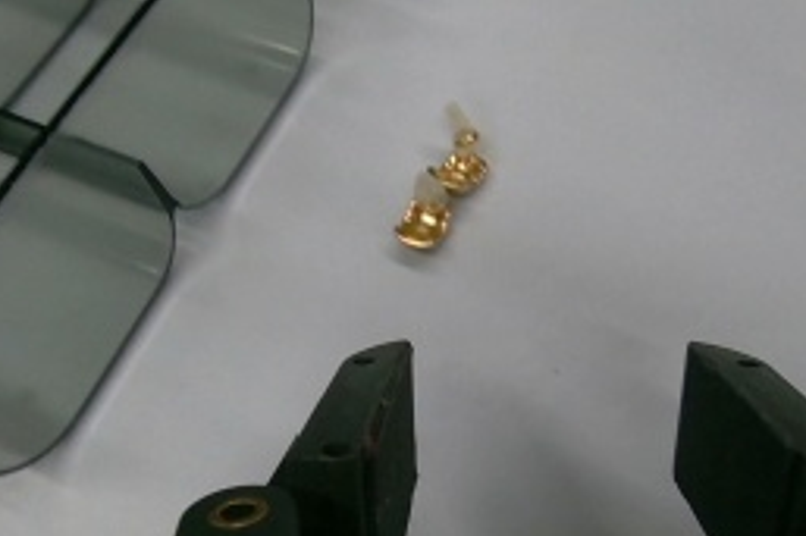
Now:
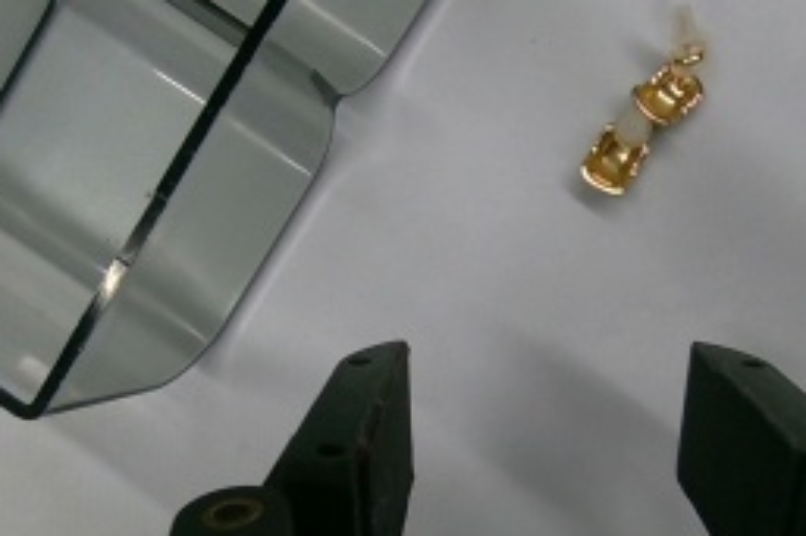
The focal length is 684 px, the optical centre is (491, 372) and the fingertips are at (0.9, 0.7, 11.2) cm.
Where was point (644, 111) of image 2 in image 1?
[440, 182]
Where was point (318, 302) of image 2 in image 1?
[169, 390]
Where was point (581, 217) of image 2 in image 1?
[404, 276]
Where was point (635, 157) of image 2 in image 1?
[441, 219]
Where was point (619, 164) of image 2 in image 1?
[429, 227]
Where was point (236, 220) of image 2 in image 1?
[81, 317]
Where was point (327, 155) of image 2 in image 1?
[173, 261]
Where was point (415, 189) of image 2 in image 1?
[255, 279]
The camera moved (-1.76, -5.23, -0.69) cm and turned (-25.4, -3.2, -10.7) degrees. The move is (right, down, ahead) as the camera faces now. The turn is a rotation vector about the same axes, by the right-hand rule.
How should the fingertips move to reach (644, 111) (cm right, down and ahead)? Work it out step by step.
In image 1: (440, 182)
Lens distortion: small
With the camera's turn undone = (440, 182) rotated by (25.4, 3.2, 10.7) degrees = (550, -223)
Disparity in y = -223 - 111 = -334 px
Pixels from centre = -223 - 372 = -595 px
Depth = (focal length × move down - pixels from centre × move ahead) / disparity = (684 × (-5.23) - (-595) × (-0.69)) / (-334) = (-3577.32 - 410.55) / (-334) = -3987.87 / (-334) = 11.9 cm
Right of the camera = (x - centre x) × depth / focal length = (644 - 491) × 11.9 / 684 = 2.7 cm
Down from the camera = (y - centre y) × depth / focal length = (111 - 372) × 11.9 / 684 = -4.5 cm
From the fingertips = (right, down, depth) - fingertips = (2.7, -4.5, 11.9) - (0.9, 0.7, 11.2) = (1.8, -5.2, 0.7) cm
Between the fingers? no
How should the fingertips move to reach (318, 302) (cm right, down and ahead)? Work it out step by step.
In image 1: (169, 390)
Lens distortion: small
With the camera's turn undone = (169, 390) rotated by (25.4, 3.2, 10.7) degrees = (214, 9)
Disparity in y = 9 - 302 = -293 px
Pixels from centre = 9 - 372 = -363 px
Depth = (focal length × move down - pixels from centre × move ahead) / disparity = (684 × (-5.23) - (-363) × (-0.69)) / (-293) = (-3577.32 - 250.47) / (-293) = -3827.79 / (-293) = 13.1 cm
Right of the camera = (x - centre x) × depth / focal length = (318 - 491) × 13.1 / 684 = -3.3 cm
Down from the camera = (y - centre y) × depth / focal length = (302 - 372) × 13.1 / 684 = -1.3 cm
From the fingertips = (right, down, depth) - fingertips = (-3.3, -1.3, 13.1) - (0.9, 0.7, 11.2) = (-4.2, -2.0, 1.9) cm
Between the fingers? no
